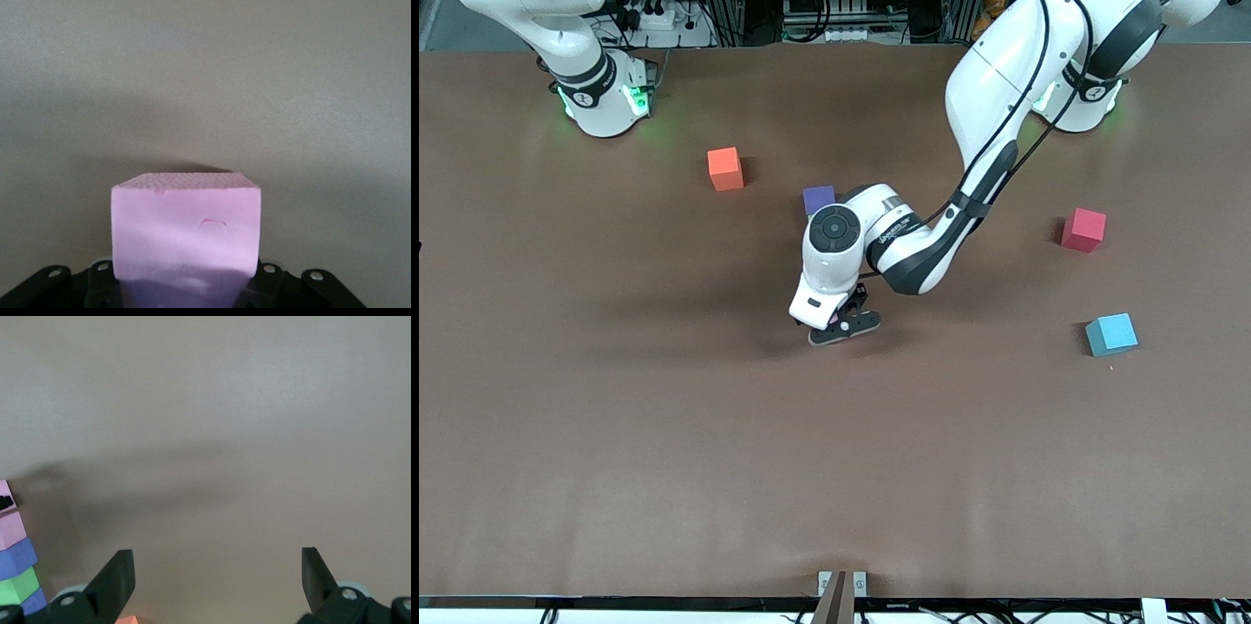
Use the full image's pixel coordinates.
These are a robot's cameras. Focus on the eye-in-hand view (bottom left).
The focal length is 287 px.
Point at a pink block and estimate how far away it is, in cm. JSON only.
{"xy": [10, 530], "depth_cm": 58.2}
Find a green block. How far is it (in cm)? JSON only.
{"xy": [18, 583], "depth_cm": 58.8}
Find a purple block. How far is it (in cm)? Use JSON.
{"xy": [15, 558], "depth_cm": 57.9}
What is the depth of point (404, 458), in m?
0.613
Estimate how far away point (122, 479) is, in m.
0.618
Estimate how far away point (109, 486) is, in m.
0.620
